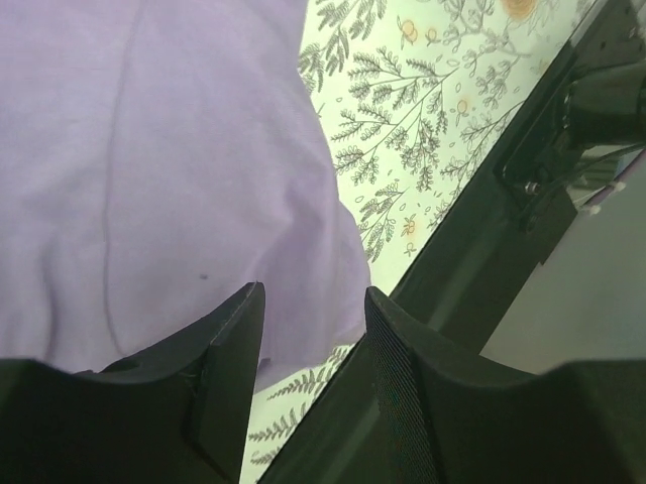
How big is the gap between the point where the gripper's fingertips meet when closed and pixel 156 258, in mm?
92

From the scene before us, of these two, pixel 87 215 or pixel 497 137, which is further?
pixel 497 137

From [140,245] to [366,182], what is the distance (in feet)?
0.476

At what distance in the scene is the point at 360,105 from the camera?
0.819 feet

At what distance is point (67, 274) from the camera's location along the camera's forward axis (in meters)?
0.189

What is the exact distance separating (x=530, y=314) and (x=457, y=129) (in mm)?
201

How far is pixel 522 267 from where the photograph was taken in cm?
35.4

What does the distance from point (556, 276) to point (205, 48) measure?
1.207 feet

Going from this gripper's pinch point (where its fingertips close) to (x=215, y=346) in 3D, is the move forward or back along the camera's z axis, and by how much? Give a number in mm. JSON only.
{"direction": "back", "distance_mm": 63}

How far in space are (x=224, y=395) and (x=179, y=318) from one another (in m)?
0.127

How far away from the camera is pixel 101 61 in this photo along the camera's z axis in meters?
0.182

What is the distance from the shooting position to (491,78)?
29.2 centimetres

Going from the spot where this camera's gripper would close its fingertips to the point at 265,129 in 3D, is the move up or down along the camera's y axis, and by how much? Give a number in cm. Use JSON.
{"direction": "up", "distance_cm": 7.6}

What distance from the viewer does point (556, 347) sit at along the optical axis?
40.8cm

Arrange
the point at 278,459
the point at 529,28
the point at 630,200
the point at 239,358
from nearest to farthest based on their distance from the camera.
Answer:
the point at 239,358
the point at 278,459
the point at 529,28
the point at 630,200

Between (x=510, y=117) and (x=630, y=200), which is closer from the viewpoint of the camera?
(x=510, y=117)

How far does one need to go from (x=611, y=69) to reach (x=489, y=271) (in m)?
0.182

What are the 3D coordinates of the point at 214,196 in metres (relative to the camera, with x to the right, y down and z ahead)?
(-0.050, -0.025, 0.197)

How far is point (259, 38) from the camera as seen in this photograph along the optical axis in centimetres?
20.5

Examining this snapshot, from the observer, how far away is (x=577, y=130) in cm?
32.1

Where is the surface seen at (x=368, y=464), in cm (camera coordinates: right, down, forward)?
(4.4, 17.8, 31.9)

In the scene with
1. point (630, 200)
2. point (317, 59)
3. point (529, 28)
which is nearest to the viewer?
point (317, 59)

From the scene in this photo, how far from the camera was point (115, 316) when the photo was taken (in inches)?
7.70

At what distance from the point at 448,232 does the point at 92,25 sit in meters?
0.257

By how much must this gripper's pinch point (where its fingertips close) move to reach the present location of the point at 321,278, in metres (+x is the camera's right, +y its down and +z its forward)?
(0.005, -0.001, 0.052)

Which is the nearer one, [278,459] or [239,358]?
[239,358]

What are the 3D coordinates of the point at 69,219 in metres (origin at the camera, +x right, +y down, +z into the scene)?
(-0.117, -0.013, 0.187)
